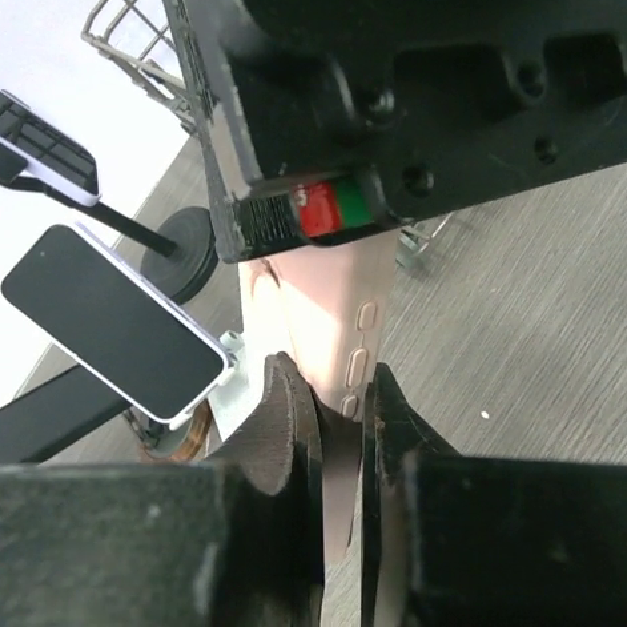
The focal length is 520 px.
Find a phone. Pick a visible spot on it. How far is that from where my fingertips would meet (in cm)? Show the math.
Where the fingertips would meet: pixel (342, 374), depth ≈ 14.9 cm
Phone: pixel (100, 310), depth ≈ 34.6 cm
Forward = object depth − fingertip depth = 34.6 − 14.9 = 19.7 cm
Right of the fingertips ≈ -16.5 cm
Down from the fingertips ≈ -1.8 cm
Total distance = √(forward² + right² + down²) = √(19.7² + (-16.5)² + (-1.8)²) = 25.8 cm
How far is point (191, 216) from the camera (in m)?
0.542
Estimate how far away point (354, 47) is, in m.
0.043
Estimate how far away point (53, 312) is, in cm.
34.4
